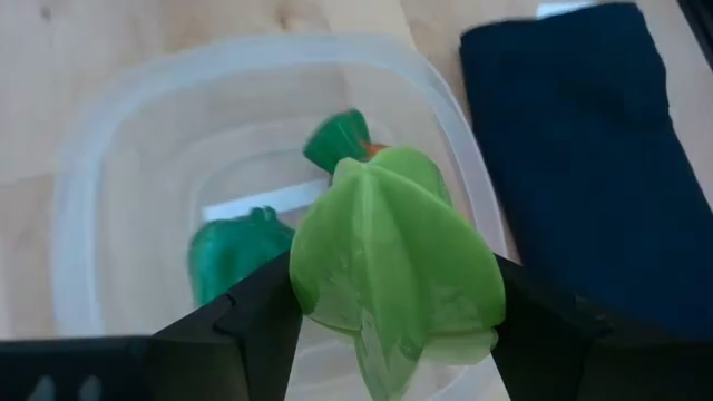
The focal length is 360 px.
How far is it from the point at (87, 126) over to the point at (364, 265)? Answer in m.
0.194
From the camera, how far is the point at (230, 205)? Answer in m.
0.183
Compare the depth of the point at (310, 272) and the point at (281, 155); which is closer to the camera?
point at (310, 272)
Identify whichever of the point at (87, 126) and the point at (364, 265) lies farther from the camera.
point at (87, 126)
How far apart, point to point, are the point at (554, 294) and the point at (281, 155)? Answer in m.
0.149
Which one is closer up, the point at (554, 294) or the point at (643, 25)?
point at (554, 294)
